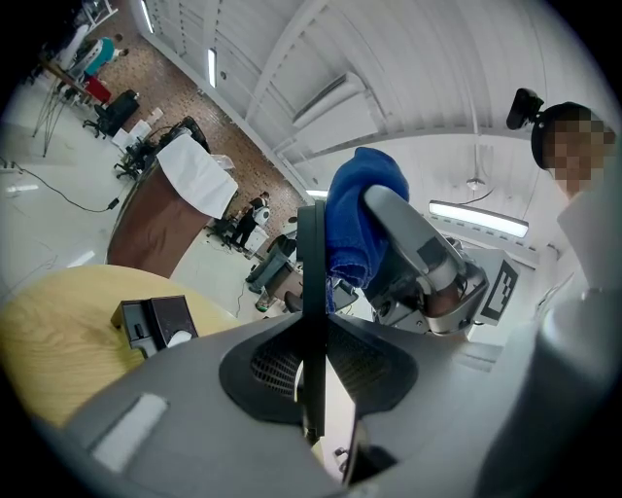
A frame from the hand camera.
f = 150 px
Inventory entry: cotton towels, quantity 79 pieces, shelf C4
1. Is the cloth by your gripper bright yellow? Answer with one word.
No
2. Of the surface at (275, 178) and the surface at (295, 371), which sits deeper in the scene?
surface at (275, 178)
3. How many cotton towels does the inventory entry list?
79 pieces
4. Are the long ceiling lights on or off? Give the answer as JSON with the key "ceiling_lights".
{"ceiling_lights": "on"}
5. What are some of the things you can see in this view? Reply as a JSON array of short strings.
["blue cloth", "round wooden table", "black box-like object", "ceiling lights", "brick wall", "white cloth", "person with blurred face", "office chair"]
